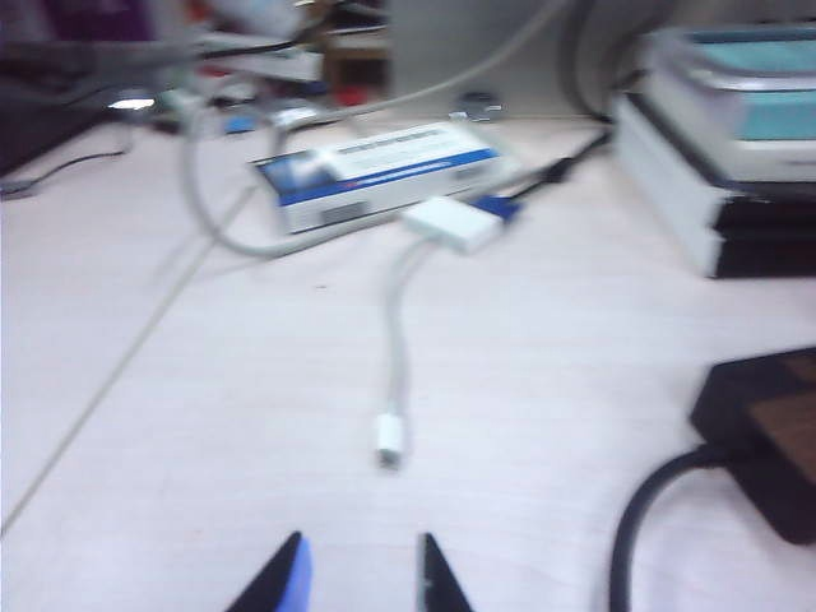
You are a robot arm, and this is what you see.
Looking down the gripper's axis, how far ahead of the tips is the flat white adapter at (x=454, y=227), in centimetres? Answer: About 29.8 centimetres.
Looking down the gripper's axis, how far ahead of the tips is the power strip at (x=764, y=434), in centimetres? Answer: About 10.6 centimetres.
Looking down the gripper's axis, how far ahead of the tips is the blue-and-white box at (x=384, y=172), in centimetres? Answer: About 37.0 centimetres.
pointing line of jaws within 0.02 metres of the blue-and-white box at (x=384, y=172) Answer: No.
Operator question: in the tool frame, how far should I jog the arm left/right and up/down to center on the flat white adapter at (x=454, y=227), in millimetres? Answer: Right by 30 millimetres and down by 61 millimetres.
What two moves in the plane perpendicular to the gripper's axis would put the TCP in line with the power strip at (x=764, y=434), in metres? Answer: Right by 0.139 metres and down by 0.069 metres.
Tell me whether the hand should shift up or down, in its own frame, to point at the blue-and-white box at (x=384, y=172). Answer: Down.
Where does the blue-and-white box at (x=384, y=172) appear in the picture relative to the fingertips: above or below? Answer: Above.
